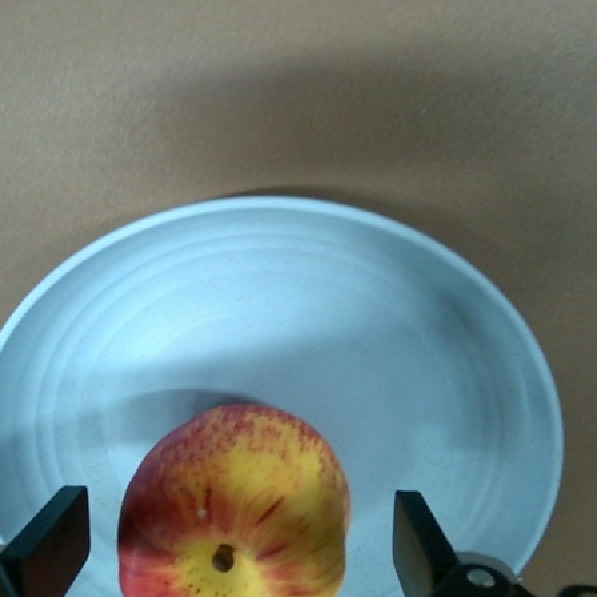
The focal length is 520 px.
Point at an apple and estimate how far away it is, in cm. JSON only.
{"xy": [236, 509], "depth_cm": 13.6}
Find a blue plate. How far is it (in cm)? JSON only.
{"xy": [316, 309], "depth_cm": 17.5}
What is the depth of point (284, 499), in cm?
13.8
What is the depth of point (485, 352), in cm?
17.1
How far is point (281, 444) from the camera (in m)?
0.149
